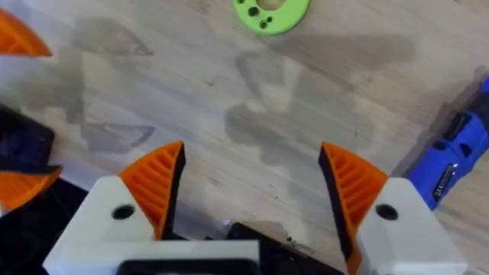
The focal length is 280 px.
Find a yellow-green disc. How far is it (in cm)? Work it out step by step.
Pixel: (271, 11)
Opposite edges: (238, 17), (302, 17)
Apparent size = 302 − 238 = 64 px
True size ≈ 7.3 cm
Depth = focal length × true size ÷ apparent size = 280 × 7.3 ÷ 64 = 31.9 cm
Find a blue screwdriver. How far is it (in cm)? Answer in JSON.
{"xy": [451, 156], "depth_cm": 32.7}
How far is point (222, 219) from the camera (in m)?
0.429
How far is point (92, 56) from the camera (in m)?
0.375
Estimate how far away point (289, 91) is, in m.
0.362
